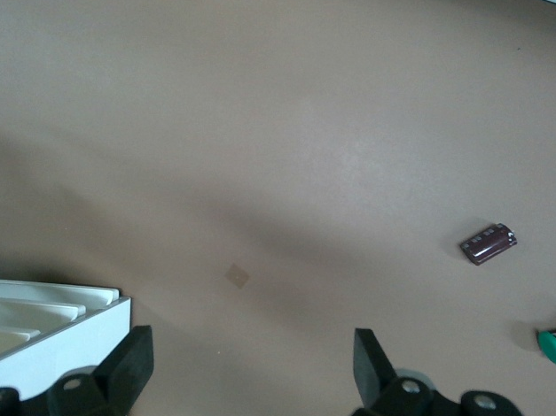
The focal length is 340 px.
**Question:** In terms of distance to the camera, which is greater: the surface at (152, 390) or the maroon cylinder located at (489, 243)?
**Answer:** surface at (152, 390)

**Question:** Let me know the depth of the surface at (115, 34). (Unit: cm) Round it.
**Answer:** 49

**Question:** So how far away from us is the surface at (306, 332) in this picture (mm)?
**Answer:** 461

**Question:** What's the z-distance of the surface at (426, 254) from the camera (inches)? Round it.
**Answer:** 17

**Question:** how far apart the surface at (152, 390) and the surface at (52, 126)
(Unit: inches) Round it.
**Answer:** 17

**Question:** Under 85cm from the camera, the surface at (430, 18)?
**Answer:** Yep.

